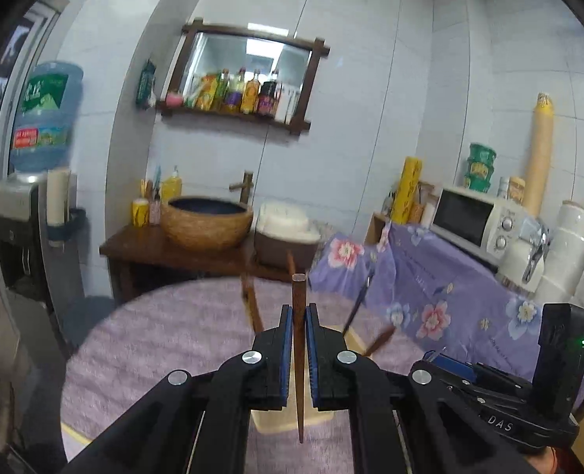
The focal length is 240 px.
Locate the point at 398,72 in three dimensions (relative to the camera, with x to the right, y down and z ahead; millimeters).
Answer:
(631, -1009, 1097)

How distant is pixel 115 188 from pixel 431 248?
4.282 ft

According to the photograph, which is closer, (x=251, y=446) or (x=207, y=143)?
(x=251, y=446)

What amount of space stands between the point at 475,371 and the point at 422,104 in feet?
5.136

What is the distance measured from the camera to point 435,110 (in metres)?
1.101

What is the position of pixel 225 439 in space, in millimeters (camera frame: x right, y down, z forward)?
(-17, 50, 43)

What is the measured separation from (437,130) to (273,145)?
3.065ft

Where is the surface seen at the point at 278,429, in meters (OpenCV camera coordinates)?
(-0.024, 0.286, 0.273)

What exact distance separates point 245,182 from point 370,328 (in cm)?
82.0

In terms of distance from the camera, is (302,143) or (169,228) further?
(302,143)

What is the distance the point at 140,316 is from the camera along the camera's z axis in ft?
1.424

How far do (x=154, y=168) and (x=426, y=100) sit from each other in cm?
163.1

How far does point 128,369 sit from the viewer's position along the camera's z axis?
297 millimetres

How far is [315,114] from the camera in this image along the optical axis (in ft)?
3.690

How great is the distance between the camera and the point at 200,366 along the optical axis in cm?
36.4

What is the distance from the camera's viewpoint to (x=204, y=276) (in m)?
0.822

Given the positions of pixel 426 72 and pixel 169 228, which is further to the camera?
pixel 426 72

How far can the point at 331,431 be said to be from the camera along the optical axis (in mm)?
284

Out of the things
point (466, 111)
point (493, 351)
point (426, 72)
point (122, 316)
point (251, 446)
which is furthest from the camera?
point (426, 72)

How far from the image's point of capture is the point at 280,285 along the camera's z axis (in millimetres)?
719

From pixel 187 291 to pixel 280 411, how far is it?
41.9 cm

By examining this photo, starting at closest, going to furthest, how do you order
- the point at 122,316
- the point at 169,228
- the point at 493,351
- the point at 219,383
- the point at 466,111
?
the point at 219,383, the point at 122,316, the point at 493,351, the point at 169,228, the point at 466,111

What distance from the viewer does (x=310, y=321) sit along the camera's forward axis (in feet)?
0.346
